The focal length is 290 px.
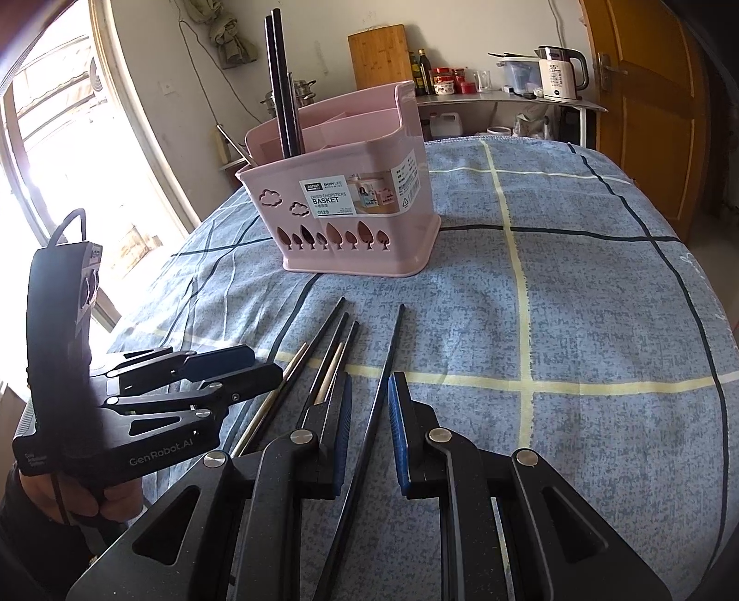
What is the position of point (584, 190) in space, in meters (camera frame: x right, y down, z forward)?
(0.260, -0.143, 0.244)

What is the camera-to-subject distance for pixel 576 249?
0.187 m

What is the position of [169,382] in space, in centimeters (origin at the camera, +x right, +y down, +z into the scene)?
(-13.6, 5.0, 15.7)

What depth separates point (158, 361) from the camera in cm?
15.1

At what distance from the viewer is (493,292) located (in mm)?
182

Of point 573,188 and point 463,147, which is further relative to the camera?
point 463,147

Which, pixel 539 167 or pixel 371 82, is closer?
pixel 539 167

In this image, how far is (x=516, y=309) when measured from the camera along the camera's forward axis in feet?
0.549

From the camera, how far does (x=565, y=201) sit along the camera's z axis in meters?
0.232

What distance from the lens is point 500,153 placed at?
358 millimetres

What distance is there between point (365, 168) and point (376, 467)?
173 millimetres

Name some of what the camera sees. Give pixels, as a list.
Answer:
- kettle [561,72]
- cutting board [379,56]
- single black chopstick [388,365]
- wooden door [647,116]

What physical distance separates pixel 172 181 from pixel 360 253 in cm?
137.9

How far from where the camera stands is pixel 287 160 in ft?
0.577

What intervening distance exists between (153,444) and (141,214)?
378.2 centimetres

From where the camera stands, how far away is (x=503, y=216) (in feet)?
0.791

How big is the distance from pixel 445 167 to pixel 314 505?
0.406 metres

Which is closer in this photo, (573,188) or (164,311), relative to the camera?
(573,188)
